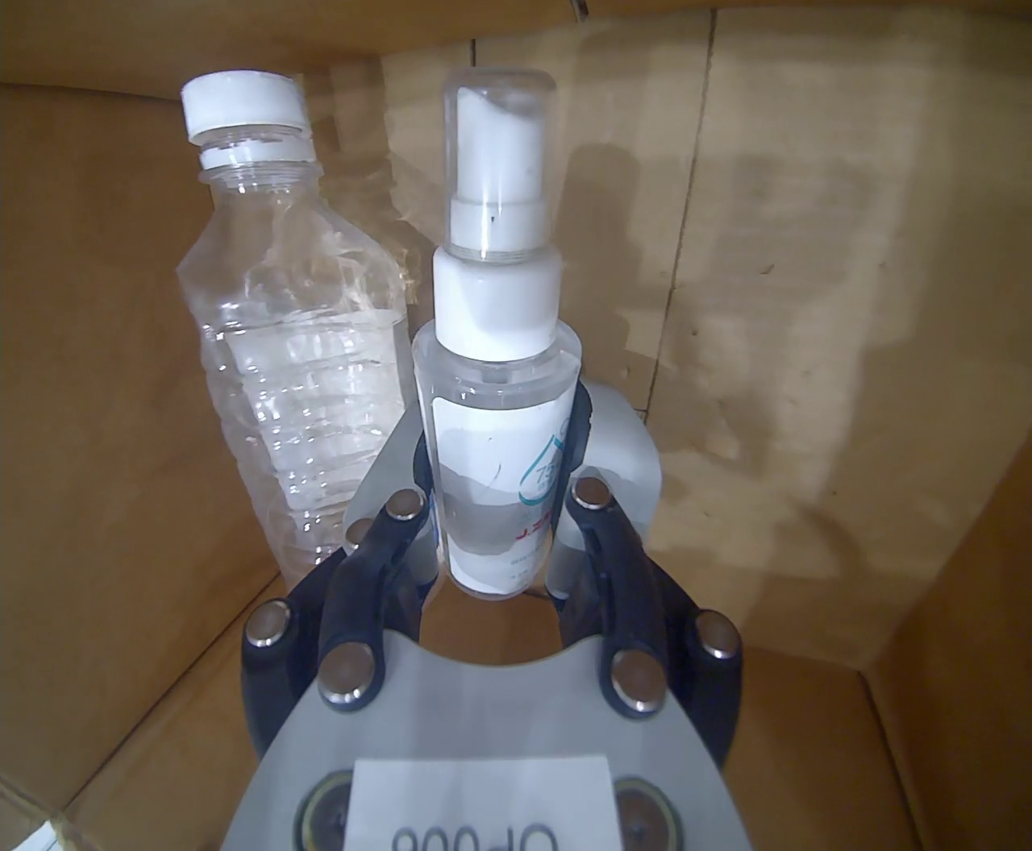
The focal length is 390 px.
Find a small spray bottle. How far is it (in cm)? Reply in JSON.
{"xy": [496, 355], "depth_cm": 8.1}
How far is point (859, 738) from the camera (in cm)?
13.0
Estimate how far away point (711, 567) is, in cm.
15.2
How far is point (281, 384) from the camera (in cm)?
11.3
